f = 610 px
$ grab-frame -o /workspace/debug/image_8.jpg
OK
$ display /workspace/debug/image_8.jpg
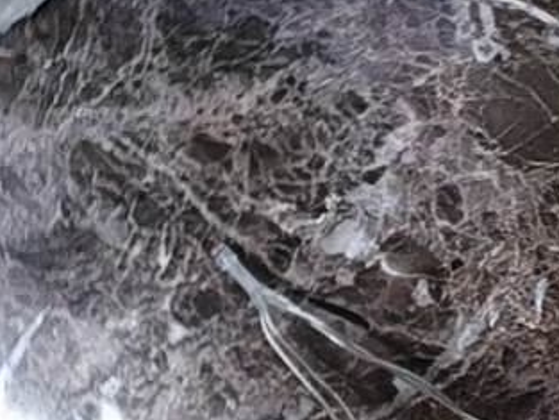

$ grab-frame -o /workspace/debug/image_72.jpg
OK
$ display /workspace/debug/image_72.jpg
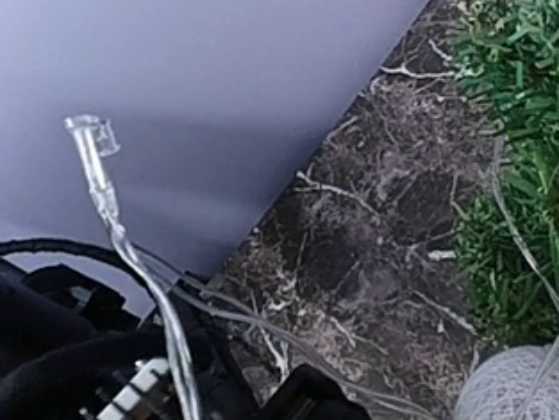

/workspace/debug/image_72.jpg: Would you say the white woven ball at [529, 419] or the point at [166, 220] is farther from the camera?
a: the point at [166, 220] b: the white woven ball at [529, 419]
a: the point at [166, 220]
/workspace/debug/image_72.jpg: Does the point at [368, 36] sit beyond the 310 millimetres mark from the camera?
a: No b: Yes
b: Yes
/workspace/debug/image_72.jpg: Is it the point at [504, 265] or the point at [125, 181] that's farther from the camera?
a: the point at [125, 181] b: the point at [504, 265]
a: the point at [125, 181]
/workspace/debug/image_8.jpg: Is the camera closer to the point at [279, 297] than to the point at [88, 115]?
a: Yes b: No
a: Yes
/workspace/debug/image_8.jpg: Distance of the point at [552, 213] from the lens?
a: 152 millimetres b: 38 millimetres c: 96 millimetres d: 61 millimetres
a: 152 millimetres
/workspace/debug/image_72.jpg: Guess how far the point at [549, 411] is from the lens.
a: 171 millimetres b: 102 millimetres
a: 171 millimetres
